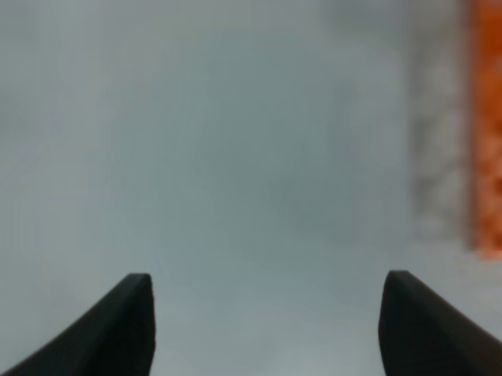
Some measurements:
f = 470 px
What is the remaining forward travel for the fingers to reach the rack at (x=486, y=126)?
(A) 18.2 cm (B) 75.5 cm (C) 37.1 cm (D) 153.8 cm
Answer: A
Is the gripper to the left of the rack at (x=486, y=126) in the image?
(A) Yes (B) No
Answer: A
